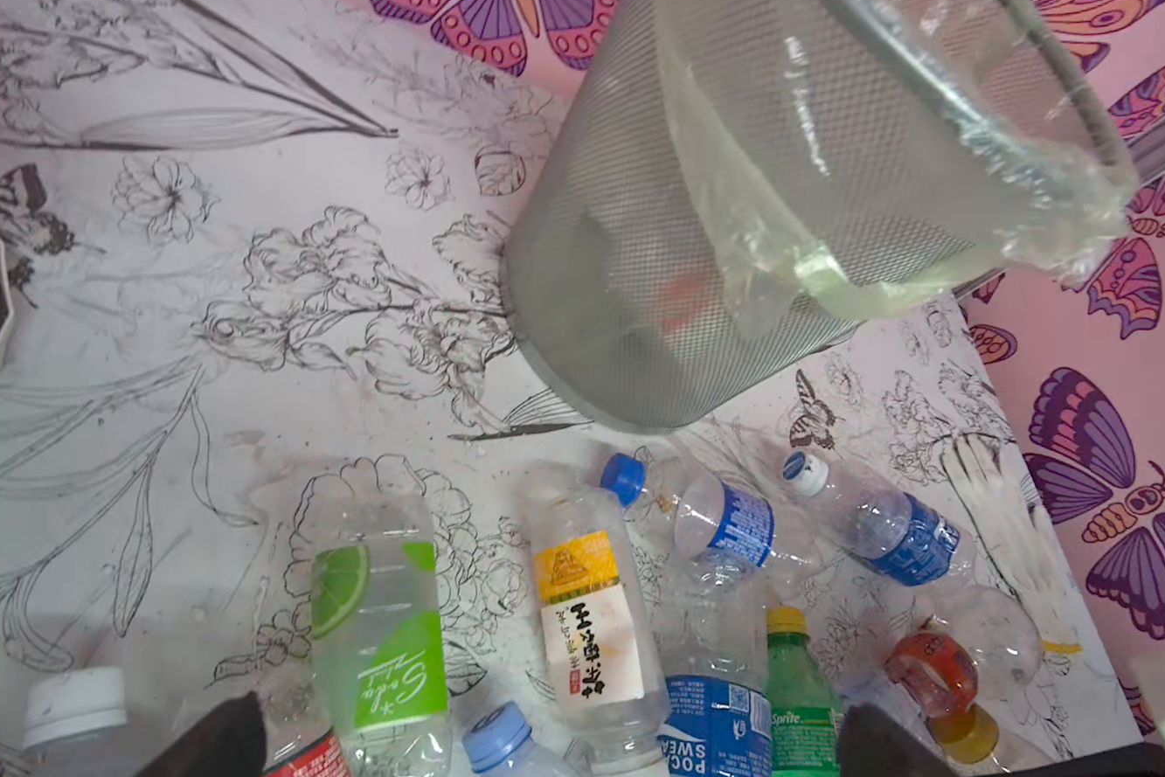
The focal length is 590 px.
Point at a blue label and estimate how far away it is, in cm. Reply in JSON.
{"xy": [717, 746], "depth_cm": 31.0}
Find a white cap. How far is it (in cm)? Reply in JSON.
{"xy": [76, 703], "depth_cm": 21.7}
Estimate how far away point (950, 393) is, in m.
0.70
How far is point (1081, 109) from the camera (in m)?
0.32
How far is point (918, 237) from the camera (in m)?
0.23
